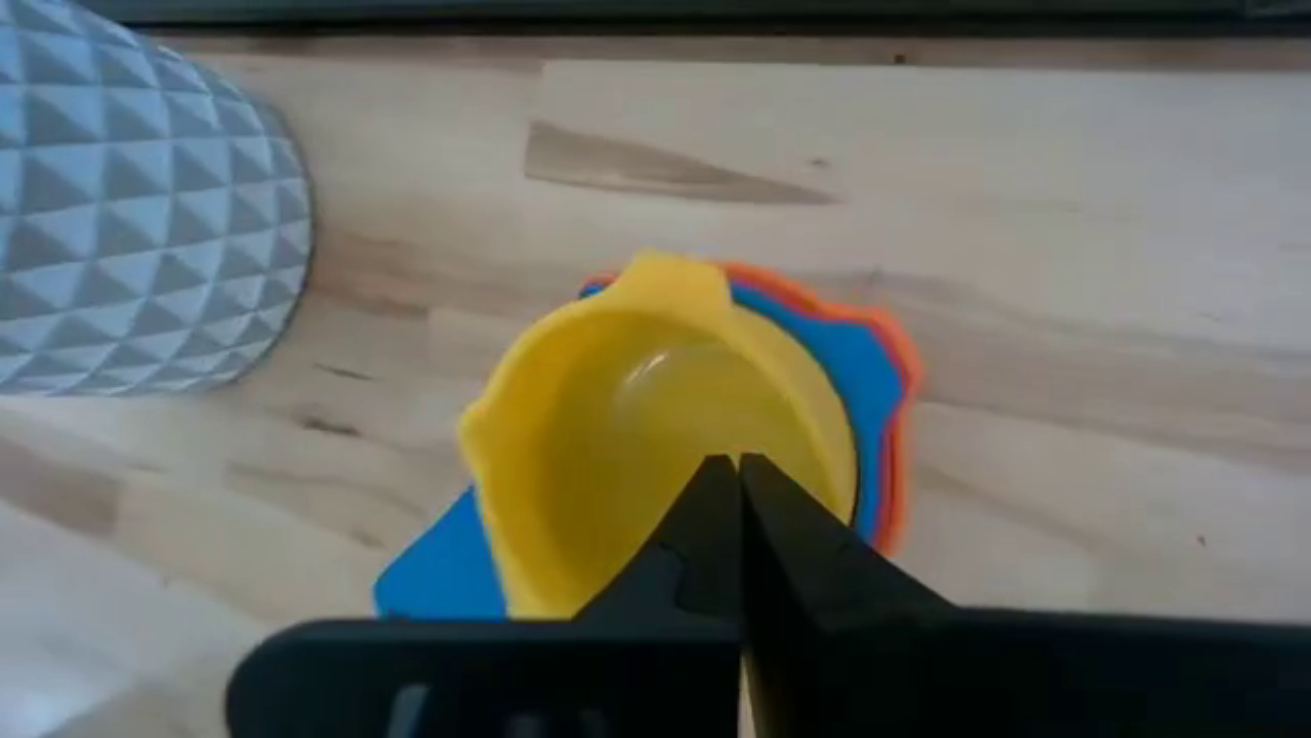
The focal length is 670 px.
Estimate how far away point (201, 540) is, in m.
0.270
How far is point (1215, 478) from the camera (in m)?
0.152
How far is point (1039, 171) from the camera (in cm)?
16.9
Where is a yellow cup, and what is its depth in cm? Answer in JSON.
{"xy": [652, 380], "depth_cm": 15.6}
